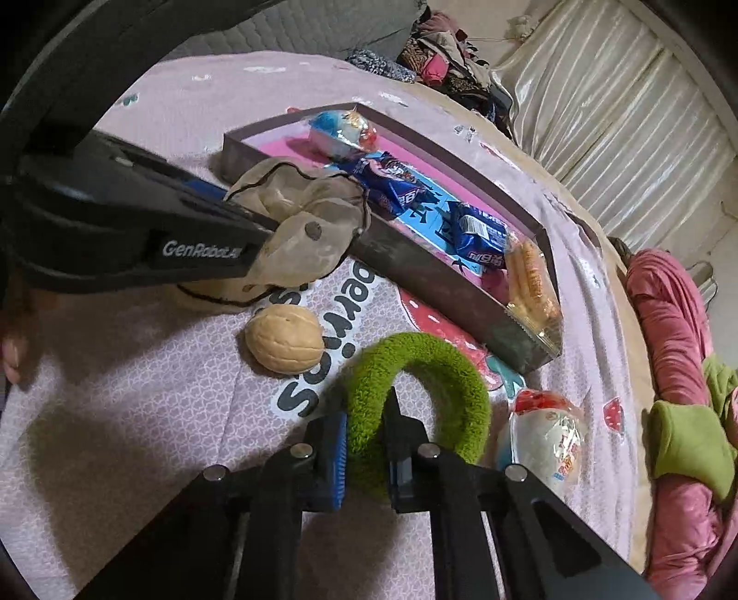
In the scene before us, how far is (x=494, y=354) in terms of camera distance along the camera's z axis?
0.626 ft

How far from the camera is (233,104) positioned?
23.6cm

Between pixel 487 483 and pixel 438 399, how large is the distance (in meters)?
0.071

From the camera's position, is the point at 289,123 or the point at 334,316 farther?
the point at 289,123

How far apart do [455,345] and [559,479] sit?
107 mm

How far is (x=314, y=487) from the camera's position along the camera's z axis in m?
0.068

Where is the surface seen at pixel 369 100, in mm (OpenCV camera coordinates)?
(6, -393, 387)

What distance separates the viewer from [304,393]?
11.8 cm

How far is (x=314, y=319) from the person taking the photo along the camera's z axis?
0.392ft

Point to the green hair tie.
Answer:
(415, 393)

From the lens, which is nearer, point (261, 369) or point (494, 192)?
point (261, 369)

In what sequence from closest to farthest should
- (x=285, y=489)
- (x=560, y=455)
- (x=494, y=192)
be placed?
(x=285, y=489) < (x=560, y=455) < (x=494, y=192)

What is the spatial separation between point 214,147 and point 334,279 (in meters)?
0.171

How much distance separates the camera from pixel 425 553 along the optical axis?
0.090 meters

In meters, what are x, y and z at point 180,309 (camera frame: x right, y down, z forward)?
(-0.087, -0.006, 0.112)

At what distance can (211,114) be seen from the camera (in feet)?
0.684

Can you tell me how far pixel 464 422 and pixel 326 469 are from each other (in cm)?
7.5

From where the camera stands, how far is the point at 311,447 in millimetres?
81
